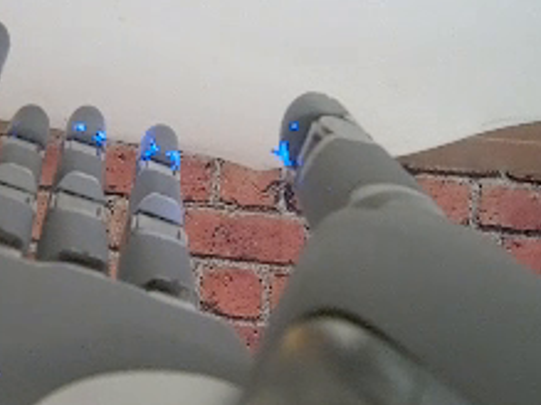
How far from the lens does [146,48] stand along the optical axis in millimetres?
365

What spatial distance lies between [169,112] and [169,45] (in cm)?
15.7

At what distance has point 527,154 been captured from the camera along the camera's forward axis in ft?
2.590

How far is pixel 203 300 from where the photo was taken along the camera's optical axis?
755mm

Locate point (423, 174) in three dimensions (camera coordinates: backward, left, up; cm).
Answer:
(-88.0, -20.8, 4.3)

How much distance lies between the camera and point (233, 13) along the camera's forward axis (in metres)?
0.321

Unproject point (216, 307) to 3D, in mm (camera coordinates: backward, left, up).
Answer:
(-761, 79, -129)

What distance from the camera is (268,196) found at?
801 mm

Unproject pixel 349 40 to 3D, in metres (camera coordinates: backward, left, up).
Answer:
(-0.370, -0.047, 0.097)

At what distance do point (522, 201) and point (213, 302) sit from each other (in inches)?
19.14

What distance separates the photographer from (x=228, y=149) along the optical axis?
68.5cm

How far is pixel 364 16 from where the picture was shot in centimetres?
33.6

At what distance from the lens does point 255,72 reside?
0.423 meters

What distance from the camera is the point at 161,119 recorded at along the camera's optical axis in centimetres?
53.9
